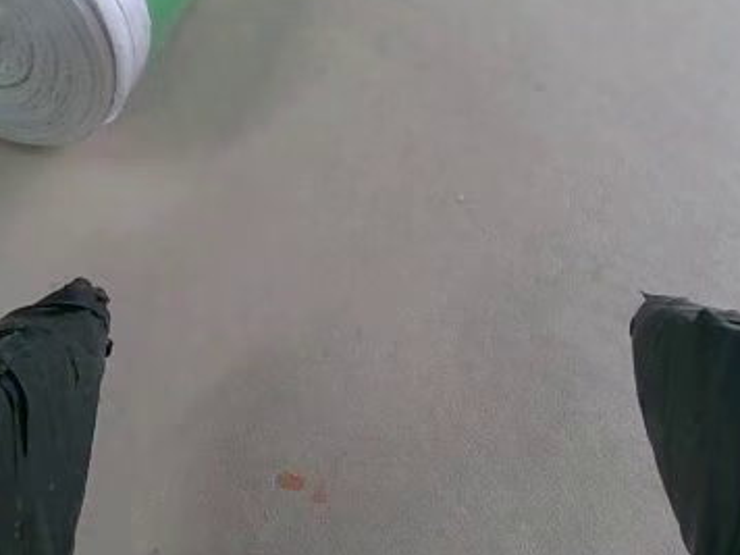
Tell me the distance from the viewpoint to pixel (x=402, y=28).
18.7 cm.

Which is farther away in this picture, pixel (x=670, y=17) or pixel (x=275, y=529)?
Pixel (x=670, y=17).

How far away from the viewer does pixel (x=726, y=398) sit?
8.3 cm.

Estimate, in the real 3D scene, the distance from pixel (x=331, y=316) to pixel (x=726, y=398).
7.6 cm.

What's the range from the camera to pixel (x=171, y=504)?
12.4 cm.

